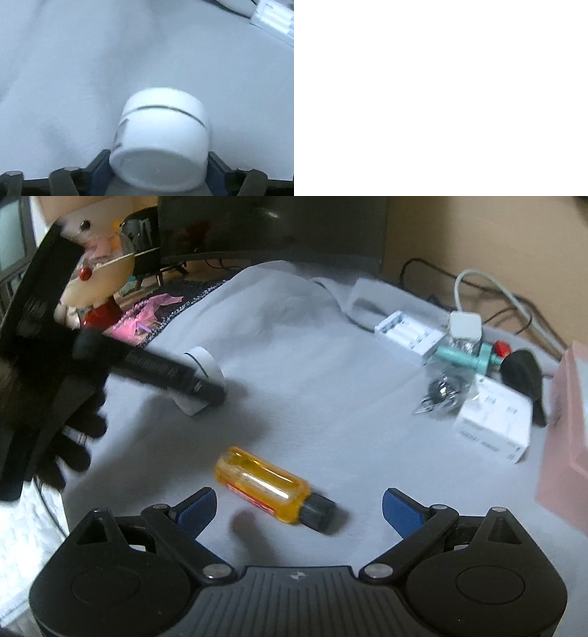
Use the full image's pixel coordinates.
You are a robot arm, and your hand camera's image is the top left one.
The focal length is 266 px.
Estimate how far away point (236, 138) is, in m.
0.190
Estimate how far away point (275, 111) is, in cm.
21.5
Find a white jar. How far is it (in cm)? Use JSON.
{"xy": [162, 139], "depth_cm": 11.6}
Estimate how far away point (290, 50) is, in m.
0.283
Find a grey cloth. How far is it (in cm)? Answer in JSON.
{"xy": [72, 58], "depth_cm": 18.0}
